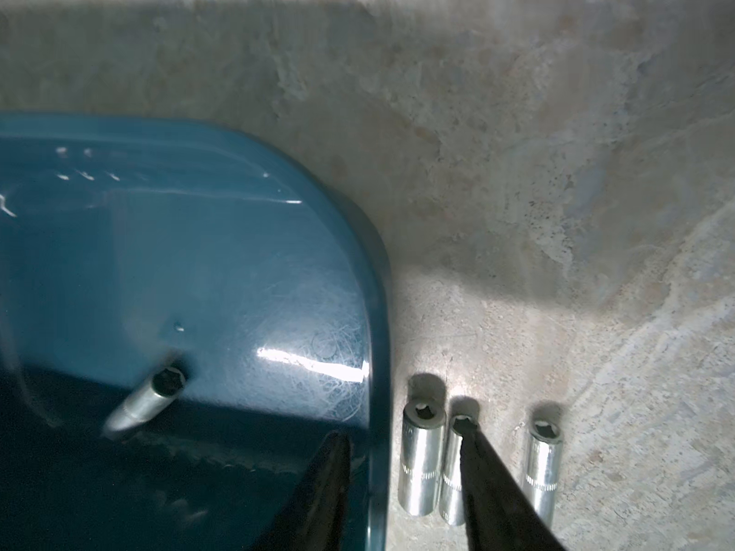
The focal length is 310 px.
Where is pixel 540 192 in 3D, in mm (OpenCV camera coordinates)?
(68, -30, 115)

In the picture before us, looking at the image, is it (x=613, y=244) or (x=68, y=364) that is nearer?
(x=613, y=244)

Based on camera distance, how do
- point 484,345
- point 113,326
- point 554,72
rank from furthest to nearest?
point 113,326 → point 484,345 → point 554,72

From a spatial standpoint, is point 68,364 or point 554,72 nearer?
point 554,72

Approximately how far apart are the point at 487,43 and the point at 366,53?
0.04m

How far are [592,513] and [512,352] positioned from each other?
0.301 feet

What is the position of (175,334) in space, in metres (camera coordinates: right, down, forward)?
(-0.095, 0.028, 0.167)

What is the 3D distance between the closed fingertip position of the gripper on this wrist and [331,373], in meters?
0.07

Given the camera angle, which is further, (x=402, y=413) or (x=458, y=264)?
(x=402, y=413)

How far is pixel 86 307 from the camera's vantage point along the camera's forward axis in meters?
0.17

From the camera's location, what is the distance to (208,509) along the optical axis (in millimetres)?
154

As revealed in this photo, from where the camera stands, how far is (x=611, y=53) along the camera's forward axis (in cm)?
9.8

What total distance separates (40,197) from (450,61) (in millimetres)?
196

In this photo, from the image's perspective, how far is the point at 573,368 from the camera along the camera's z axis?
0.422 feet

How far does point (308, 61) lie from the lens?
0.402 feet

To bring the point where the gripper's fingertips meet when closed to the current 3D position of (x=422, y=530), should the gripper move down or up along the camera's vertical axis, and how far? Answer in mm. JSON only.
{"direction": "down", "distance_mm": 81}

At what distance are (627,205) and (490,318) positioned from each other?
2.61 inches

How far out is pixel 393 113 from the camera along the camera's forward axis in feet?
0.40

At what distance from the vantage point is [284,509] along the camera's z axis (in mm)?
69

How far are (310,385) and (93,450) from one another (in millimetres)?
126

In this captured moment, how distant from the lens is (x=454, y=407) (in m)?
0.15

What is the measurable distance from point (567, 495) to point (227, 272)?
7.61 inches

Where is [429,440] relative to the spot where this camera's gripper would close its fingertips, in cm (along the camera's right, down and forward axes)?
(1.7, 1.7, 3.9)

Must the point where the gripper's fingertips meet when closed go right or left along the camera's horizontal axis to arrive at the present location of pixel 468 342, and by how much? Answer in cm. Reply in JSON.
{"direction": "right", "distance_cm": 3.6}

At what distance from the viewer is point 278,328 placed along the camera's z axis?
0.15 meters

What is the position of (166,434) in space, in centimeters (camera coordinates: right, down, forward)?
(-10.8, 8.1, 18.2)

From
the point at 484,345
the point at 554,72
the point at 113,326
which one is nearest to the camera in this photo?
the point at 554,72
